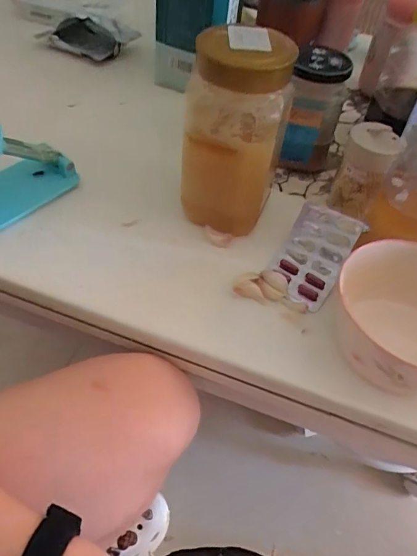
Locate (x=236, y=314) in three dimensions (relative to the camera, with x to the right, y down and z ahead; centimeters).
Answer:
(2.3, 3.0, 35.3)

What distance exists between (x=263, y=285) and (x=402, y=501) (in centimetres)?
58.0

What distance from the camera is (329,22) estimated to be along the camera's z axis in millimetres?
624

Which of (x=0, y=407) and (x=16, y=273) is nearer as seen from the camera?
(x=0, y=407)

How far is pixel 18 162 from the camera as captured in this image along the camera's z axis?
40.5 cm

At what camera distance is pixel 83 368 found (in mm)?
331

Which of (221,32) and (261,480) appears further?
(261,480)

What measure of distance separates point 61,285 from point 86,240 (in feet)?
0.187

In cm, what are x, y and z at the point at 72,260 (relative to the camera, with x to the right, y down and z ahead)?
(-11.9, -1.5, 38.2)

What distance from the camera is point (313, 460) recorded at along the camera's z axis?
0.759 meters

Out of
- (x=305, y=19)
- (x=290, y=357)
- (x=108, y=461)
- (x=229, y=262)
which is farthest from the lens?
(x=305, y=19)

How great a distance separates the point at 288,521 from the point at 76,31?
0.830 metres

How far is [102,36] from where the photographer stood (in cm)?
59.8

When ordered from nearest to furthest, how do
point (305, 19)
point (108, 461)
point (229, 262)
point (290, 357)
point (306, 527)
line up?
point (108, 461) < point (290, 357) < point (229, 262) < point (305, 19) < point (306, 527)

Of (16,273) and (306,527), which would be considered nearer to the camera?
(16,273)

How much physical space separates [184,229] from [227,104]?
0.123 meters

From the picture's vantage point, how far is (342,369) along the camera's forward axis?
0.325 m

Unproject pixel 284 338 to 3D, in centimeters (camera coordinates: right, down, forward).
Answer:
(5.9, 4.7, 34.2)

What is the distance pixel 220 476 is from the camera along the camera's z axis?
753 mm

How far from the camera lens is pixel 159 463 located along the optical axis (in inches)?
12.40

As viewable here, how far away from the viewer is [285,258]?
15.58 inches

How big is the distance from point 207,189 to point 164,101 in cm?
23.1

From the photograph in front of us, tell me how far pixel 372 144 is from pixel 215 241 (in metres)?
0.167
